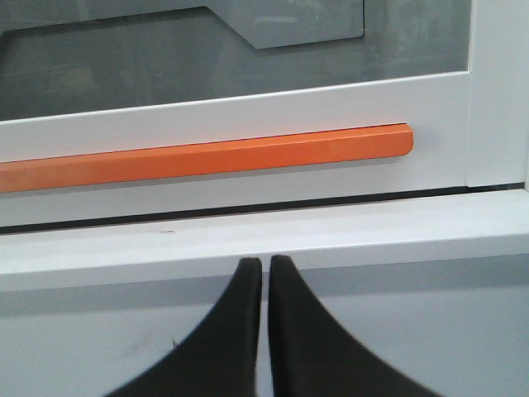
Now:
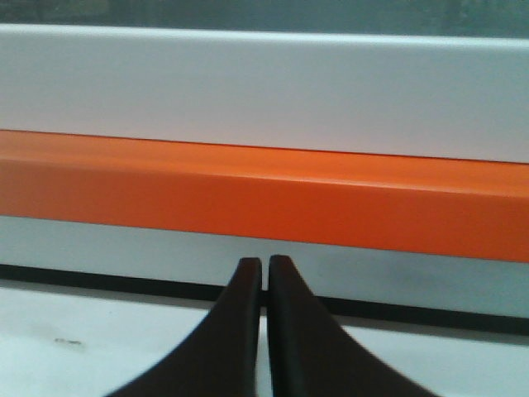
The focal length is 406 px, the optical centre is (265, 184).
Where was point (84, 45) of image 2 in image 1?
[145, 108]
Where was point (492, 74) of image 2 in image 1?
[298, 99]
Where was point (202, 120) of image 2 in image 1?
[194, 131]
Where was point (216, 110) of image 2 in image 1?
[200, 126]
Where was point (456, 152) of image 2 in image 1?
[294, 129]
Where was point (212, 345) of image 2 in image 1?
on the gripper
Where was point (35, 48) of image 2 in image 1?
[124, 112]
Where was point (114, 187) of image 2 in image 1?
[164, 161]
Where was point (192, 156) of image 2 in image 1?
[193, 145]
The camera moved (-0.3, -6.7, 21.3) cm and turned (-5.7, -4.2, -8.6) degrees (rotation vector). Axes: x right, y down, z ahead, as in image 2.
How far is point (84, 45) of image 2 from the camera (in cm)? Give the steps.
In image 1: (145, 108)
Lens distortion: small
With the camera's turn undone = (145, 108) rotated by (5.7, 4.2, 8.6) degrees = (190, 52)
Parallax in x = 190 - 84 = 106 px
Pixels from centre = 190 - 265 = -75 px
Depth = (focal length · move right - pixels from centre · move ahead) / parallax = (406 · (-0.3) - (-75) · 21.3) / 106 = (-121.8 - (-1597.5)) / 106 = 1475.7 / 106 = 13.9 cm
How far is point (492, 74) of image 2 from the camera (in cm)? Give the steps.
In image 1: (298, 99)
Lens distortion: small
With the camera's turn undone = (298, 99) rotated by (5.7, 4.2, 8.6) degrees = (345, 63)
Parallax in x = 345 - 492 = -147 px
Pixels from centre = 345 - 265 = 80 px
Depth = (focal length · move right - pixels from centre · move ahead) / parallax = (406 · (-0.3) - 80 · 21.3) / (-147) = (-121.8 - 1704) / (-147) = -1825.8 / (-147) = 12.4 cm
